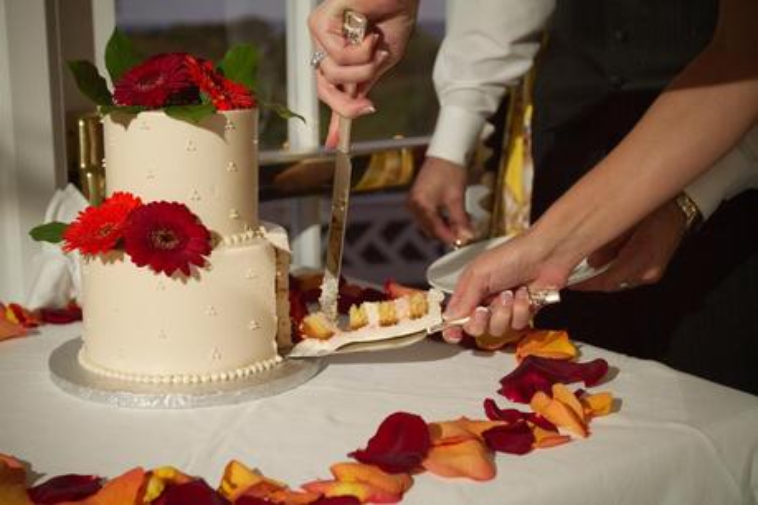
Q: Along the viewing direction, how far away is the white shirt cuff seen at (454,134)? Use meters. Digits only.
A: 2.06
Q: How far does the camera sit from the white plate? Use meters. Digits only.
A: 1.67
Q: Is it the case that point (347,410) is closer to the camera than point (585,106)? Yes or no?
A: yes
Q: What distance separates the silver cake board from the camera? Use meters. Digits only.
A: 1.44
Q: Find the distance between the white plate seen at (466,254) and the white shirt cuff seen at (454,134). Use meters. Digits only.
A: 0.42
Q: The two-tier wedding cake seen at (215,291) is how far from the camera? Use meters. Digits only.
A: 1.46
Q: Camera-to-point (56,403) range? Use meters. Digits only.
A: 1.45
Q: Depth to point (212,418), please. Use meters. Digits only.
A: 1.41
